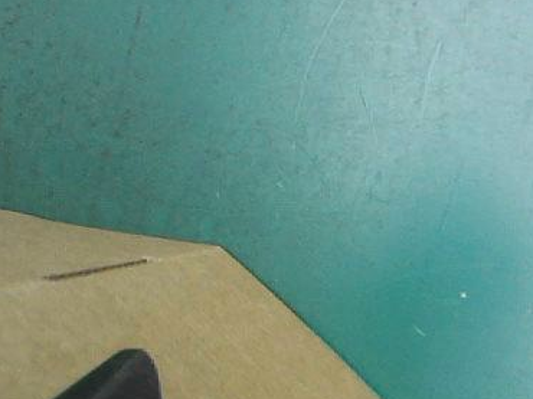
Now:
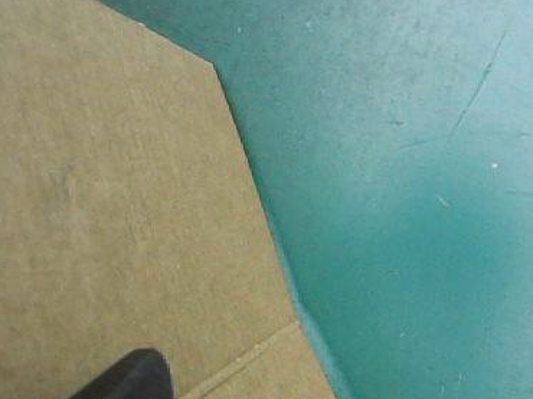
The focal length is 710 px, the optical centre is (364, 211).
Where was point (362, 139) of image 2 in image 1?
[340, 282]
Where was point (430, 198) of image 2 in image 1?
[408, 331]
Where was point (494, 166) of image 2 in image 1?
[464, 296]
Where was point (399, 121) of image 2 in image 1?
[372, 263]
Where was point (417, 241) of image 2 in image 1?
[401, 372]
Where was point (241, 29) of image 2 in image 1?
[220, 194]
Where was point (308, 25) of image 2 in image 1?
[281, 184]
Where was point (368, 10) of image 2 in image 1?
[332, 167]
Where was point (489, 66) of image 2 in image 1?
[448, 207]
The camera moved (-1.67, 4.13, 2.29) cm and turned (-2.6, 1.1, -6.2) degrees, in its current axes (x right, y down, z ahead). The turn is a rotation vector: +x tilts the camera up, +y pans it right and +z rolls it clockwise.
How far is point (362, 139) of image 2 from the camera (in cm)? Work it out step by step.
Same point in image 1: (340, 282)
Lens distortion: small
Without the rotation = (340, 282) rotated by (2.6, -1.1, 6.2) degrees = (321, 246)
Shift in y = 246 − 139 = 107 px
Pixels from centre = 246 − 211 = 35 px
Depth = (focal length × move down − pixels from centre × move ahead) ÷ shift = (710 × 4.13 − 35 × 2.29) ÷ 107 = (2932.3 − 80.15) ÷ 107 = 2852.15 ÷ 107 = 26.7 cm
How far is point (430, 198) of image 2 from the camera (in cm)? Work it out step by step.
Same point in image 1: (408, 331)
Lens distortion: small
Without the rotation = (408, 331) rotated by (2.6, -1.1, 6.2) degrees = (383, 301)
Shift in y = 301 − 198 = 103 px
Pixels from centre = 301 − 211 = 90 px
Depth = (focal length × move down − pixels from centre × move ahead) ÷ shift = (710 × 4.13 − 90 × 2.29) ÷ 103 = (2932.3 − 206.1) ÷ 103 = 2726.2 ÷ 103 = 26.5 cm
